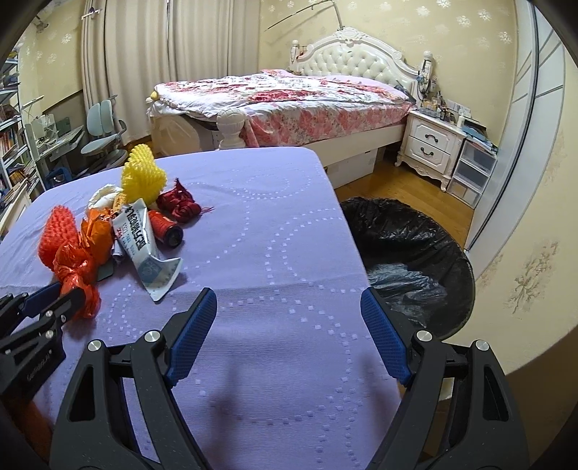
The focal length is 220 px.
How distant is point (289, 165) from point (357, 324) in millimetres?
243

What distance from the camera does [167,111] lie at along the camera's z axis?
1.02 m

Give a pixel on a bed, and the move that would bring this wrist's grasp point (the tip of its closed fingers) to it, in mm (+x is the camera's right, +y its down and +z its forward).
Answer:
(282,97), offset (-34, -640, 730)

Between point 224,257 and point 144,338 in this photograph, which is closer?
point 144,338

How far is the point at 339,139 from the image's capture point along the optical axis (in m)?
1.13

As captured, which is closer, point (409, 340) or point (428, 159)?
point (409, 340)

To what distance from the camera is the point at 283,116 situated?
2.637 feet

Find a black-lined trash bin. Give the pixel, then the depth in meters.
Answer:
(415, 253), 0.366 meters

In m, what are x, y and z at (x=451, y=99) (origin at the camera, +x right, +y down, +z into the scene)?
(1.540, -1.276, 1.402)

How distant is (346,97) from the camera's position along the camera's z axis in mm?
1083

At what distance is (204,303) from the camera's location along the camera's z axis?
3.77 inches

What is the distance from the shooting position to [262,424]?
9.3cm

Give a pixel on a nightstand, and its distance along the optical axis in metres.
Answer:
[429,144], 1.484 metres

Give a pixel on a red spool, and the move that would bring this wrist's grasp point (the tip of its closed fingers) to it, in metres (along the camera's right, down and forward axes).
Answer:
[166, 231], offset (-0.114, -0.038, 0.053)

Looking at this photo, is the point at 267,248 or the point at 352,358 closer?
the point at 352,358

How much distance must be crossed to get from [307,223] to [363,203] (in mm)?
203

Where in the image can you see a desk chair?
(105, 137)

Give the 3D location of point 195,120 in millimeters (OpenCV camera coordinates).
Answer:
(-385, -464, 774)

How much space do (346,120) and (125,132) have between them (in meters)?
2.64

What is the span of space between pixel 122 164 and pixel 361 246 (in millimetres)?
2514

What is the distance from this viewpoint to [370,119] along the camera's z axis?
3.966 ft

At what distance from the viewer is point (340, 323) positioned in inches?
5.63
